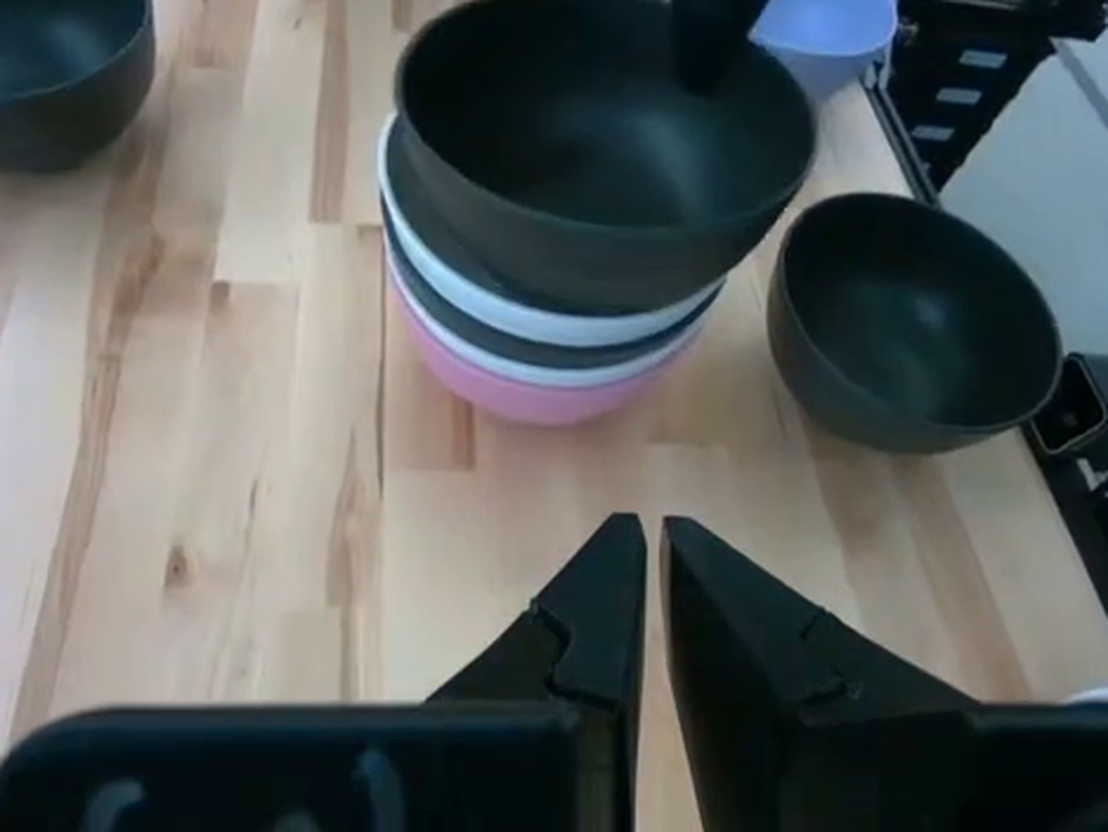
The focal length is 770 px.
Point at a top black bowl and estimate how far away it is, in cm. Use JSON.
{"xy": [610, 180], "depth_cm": 33.8}
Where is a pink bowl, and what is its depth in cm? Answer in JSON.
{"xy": [532, 405], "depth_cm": 32.3}
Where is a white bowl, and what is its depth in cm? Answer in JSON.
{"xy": [572, 332], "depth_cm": 28.3}
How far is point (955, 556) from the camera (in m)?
0.39
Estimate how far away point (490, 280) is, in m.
0.27
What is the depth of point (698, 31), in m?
0.30
